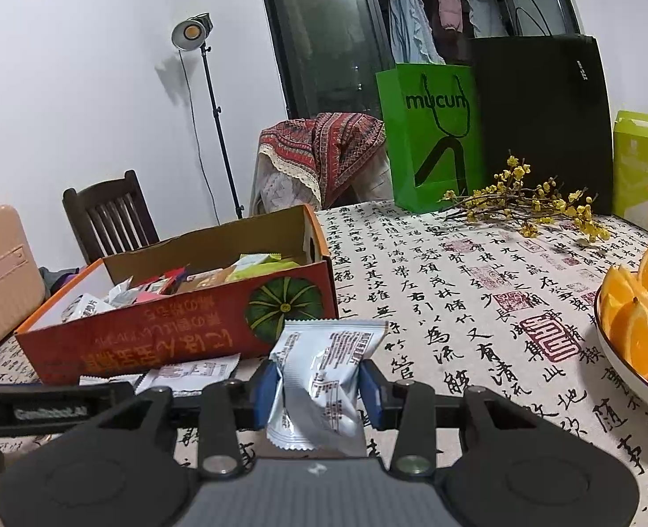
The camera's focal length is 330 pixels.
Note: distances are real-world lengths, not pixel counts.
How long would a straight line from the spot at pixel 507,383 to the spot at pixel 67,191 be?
108.2 centimetres
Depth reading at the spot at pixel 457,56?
234.9 centimetres
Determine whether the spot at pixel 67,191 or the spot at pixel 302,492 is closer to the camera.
The spot at pixel 302,492
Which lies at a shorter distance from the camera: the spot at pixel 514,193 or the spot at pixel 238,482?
The spot at pixel 238,482
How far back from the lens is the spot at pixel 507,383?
17.7 centimetres
